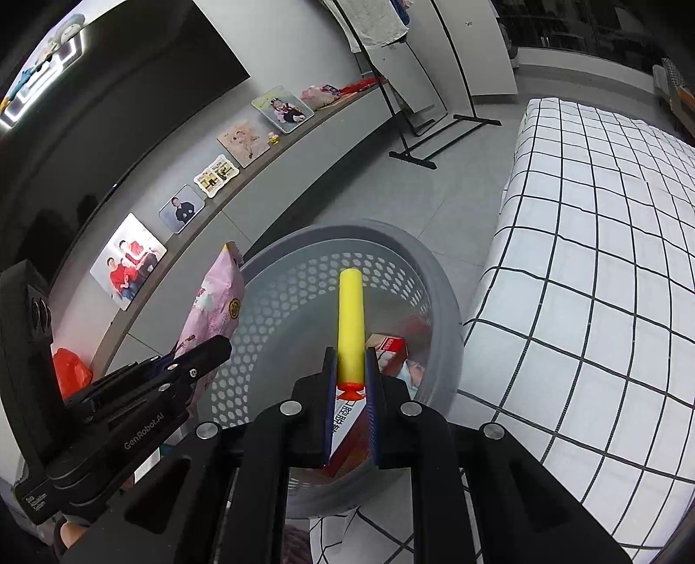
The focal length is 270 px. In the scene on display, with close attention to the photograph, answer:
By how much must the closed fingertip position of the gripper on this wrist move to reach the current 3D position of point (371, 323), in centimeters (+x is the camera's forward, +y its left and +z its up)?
(22.8, -2.9, 0.0)

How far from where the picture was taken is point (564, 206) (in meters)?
0.170

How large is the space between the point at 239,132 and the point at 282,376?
1.022m

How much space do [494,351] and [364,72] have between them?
1.667 metres

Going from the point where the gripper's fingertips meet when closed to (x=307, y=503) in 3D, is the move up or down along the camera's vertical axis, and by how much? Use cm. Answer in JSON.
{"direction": "down", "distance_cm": 7.8}

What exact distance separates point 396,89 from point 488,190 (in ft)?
2.898

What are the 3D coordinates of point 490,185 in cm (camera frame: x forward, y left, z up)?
(85.0, -53.5, 42.3)

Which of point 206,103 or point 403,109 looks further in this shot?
point 403,109

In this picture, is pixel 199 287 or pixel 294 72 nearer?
pixel 199 287

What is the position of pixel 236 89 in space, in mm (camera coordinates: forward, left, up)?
(841, 499, 920)

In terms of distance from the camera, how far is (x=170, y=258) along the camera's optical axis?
750mm

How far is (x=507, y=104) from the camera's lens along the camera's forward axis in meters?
1.192

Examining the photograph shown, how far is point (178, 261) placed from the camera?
73.9cm

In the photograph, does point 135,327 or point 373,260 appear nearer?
point 373,260

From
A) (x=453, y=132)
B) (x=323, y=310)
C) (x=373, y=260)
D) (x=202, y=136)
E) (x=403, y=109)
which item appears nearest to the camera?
(x=373, y=260)

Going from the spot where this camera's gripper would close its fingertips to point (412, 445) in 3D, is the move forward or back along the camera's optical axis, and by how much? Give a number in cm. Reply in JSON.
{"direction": "back", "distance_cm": 6.5}

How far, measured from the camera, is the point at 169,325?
30.32 inches

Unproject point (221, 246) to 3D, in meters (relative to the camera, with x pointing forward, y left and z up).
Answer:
(0.834, 0.438, 0.171)

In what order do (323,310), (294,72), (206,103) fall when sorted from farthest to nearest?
1. (294,72)
2. (206,103)
3. (323,310)

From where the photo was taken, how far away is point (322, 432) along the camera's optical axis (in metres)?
0.069

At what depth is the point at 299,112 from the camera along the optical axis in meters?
0.992

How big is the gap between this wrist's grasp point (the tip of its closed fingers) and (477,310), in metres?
0.095

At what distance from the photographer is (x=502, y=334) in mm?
144

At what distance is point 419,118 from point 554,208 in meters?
1.619

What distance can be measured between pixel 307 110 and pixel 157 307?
41.27 inches

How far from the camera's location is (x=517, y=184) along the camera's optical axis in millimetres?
212

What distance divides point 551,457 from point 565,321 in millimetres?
84
